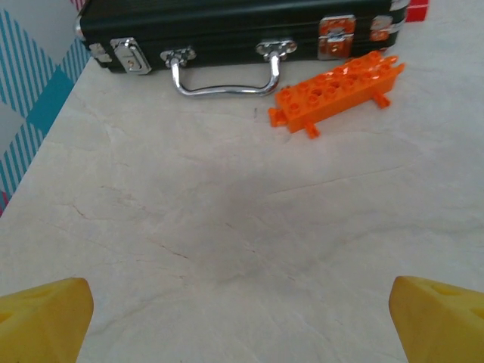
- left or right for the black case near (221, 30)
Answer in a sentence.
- To bring the tool in line with the black case, nudge it left.
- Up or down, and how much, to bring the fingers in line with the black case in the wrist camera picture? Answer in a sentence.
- In the eye-in-hand camera, the up/down gap between the gripper's aim and the black case is 7.9 centimetres up.
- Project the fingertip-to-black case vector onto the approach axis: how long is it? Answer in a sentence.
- Only counting the approach direction, the black case is forward of the fingertip plane by 22.7 centimetres.
